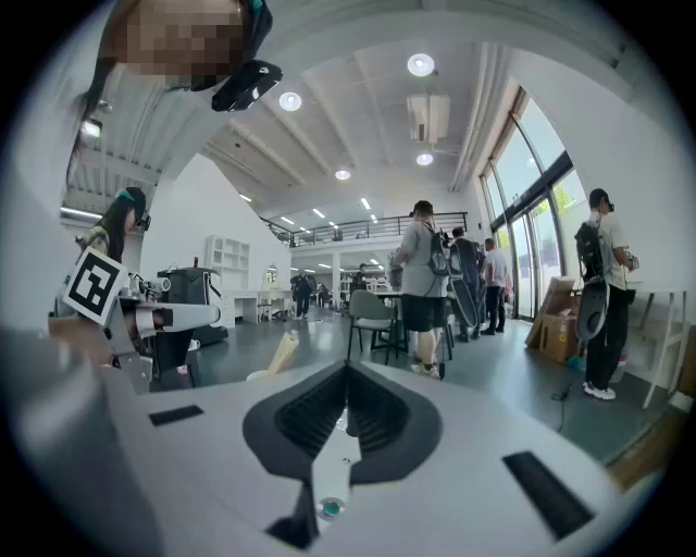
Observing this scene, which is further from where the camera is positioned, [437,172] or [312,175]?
[312,175]

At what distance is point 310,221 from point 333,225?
5.491 ft

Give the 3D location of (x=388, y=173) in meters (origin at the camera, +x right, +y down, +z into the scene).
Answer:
(1.606, -4.620, 6.423)

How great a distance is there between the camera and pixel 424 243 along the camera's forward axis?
1.314 m

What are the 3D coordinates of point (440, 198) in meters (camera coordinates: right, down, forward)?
(3.675, -3.311, 5.930)

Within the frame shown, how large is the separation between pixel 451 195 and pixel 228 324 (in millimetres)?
8445

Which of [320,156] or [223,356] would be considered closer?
[223,356]

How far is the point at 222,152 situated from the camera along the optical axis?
14.235 feet

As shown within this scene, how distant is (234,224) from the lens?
3287 mm

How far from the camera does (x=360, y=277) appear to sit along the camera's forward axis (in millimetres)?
4688

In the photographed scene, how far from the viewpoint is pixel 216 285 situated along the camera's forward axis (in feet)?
6.490

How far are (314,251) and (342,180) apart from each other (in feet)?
11.965

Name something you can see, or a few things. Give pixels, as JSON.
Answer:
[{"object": "drain", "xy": [327, 506]}]

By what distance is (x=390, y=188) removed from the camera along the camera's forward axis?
21.280 ft

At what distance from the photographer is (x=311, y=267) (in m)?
7.494

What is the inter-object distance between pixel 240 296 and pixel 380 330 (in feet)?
9.712

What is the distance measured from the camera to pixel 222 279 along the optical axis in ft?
9.635

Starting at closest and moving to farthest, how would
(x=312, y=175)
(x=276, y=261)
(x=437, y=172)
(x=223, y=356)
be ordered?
(x=223, y=356) → (x=276, y=261) → (x=437, y=172) → (x=312, y=175)
